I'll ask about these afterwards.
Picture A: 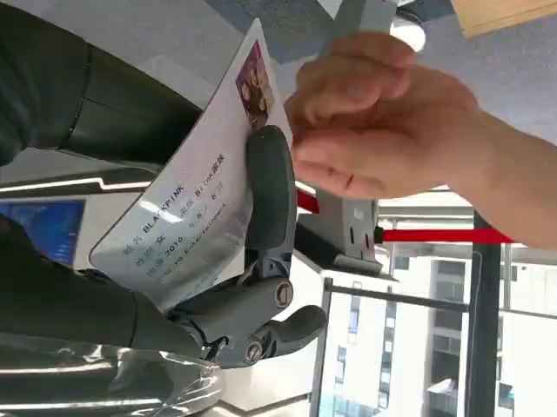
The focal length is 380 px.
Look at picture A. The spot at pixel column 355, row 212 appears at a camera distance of 1.2 meters.
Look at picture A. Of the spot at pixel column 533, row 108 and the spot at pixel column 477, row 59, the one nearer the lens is the spot at pixel column 477, row 59.
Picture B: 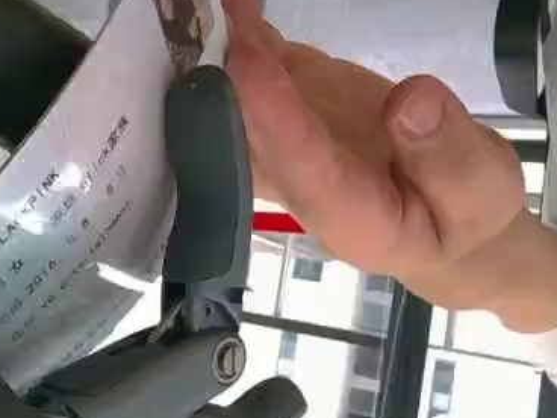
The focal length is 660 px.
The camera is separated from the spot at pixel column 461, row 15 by 2.3 meters.
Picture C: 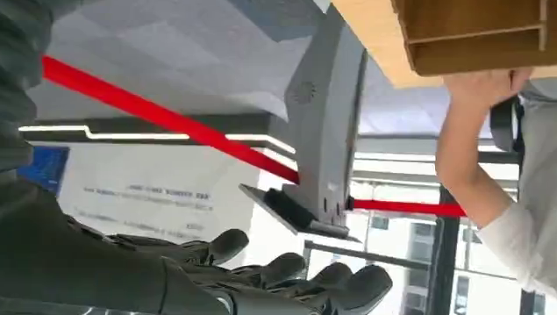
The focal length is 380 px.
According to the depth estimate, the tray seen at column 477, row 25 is 0.3 meters from the camera.
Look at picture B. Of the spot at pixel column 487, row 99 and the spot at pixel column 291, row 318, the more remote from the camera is the spot at pixel column 291, row 318.
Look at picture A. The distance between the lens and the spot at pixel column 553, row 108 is 2.1 meters.
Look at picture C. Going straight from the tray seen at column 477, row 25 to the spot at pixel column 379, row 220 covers 3.7 meters.
